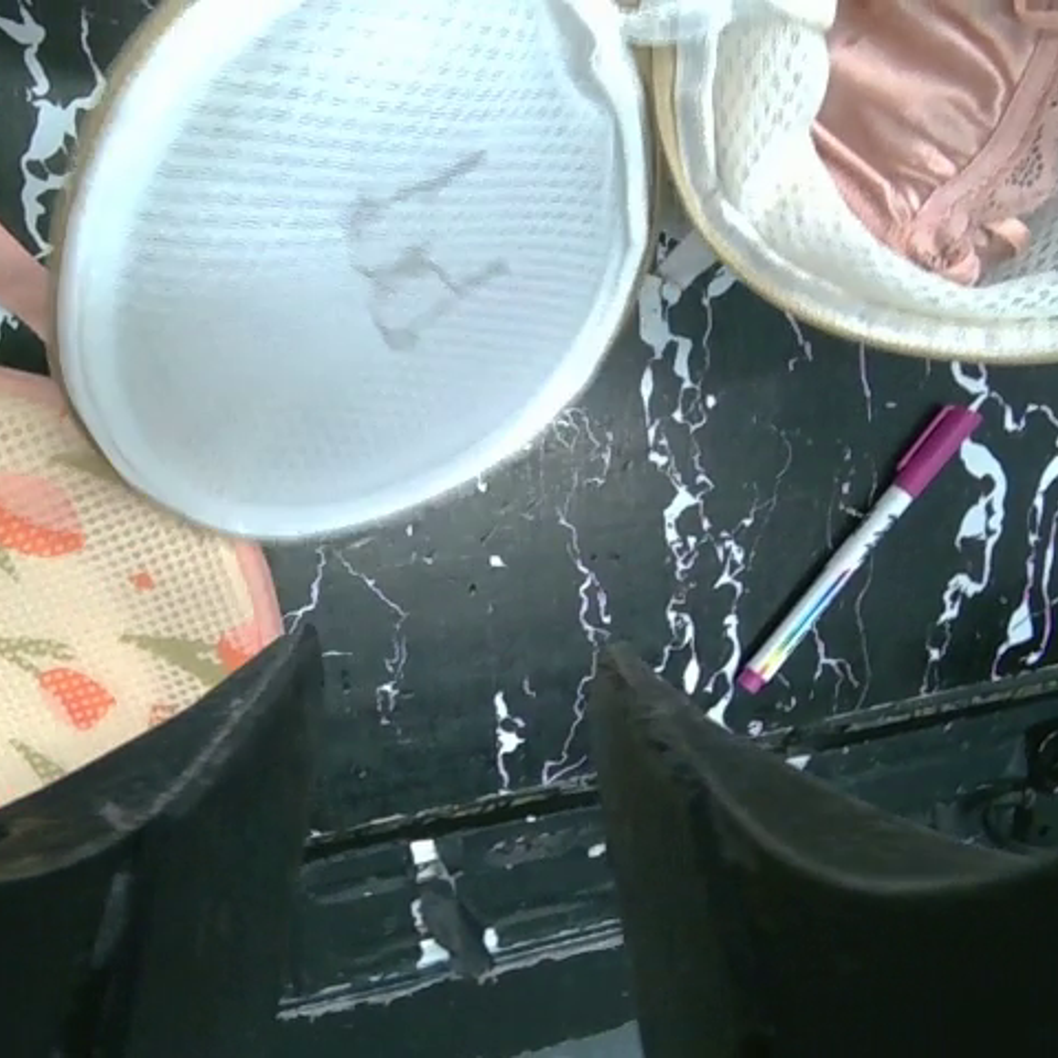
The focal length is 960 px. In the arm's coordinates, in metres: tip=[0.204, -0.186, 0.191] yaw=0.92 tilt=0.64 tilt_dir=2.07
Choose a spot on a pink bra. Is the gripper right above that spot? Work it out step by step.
Pink bra: pixel (966, 89)
Where the gripper would land: (332, 480)
Offset right in the picture ≈ 0.183 m
Offset up in the picture ≈ 0.104 m
Picture right, in the arm's axes = (cos(yaw), sin(yaw)) = (cos(0.92), sin(0.92)) = (0.606, 0.796)
Picture up, in the arm's axes = (-sin(yaw), cos(yaw)) = (-0.796, 0.606)
Move = offset right × picture right + offset up × picture up = 0.183 × (0.606, 0.796) + 0.104 × (-0.796, 0.606) = (0.028, 0.209) m
New position = tip + move = (0.204, -0.186) + (0.028, 0.209) = (0.232, 0.023) m
Distance to move = √(0.028² + 0.209²) = 0.211 m
Lined up (within 0.02 m)? 0.211 ≥ 0.02, so no
